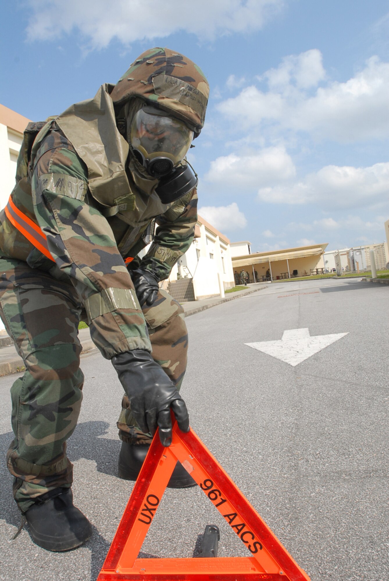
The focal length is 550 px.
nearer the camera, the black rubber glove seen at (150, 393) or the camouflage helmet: The black rubber glove
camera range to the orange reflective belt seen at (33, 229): 1.69 m
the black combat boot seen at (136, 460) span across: 0.13 m
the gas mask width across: 0.18 m
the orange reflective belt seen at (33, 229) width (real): 0.06 m
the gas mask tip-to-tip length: 0.29 m
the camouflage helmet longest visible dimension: 0.26 m
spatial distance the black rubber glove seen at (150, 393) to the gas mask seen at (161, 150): 0.76 m
